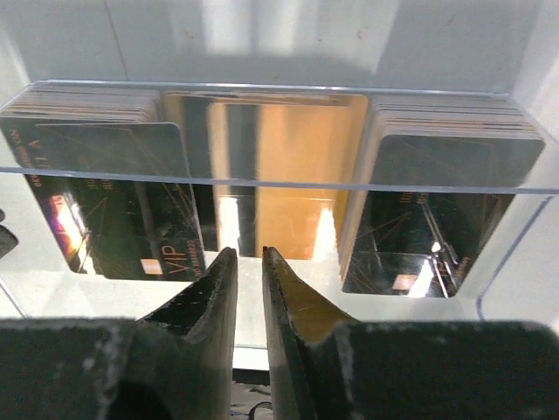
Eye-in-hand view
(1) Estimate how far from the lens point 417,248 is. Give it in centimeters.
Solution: It's roughly 16.2 cm from the lens.
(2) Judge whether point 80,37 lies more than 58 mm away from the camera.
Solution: yep
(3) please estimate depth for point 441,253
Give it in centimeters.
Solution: Roughly 16.4 cm from the viewpoint.
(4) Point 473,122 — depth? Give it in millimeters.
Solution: Maybe 135 mm.
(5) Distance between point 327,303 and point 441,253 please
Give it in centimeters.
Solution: roughly 9.1 cm
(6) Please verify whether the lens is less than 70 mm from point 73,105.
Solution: nope
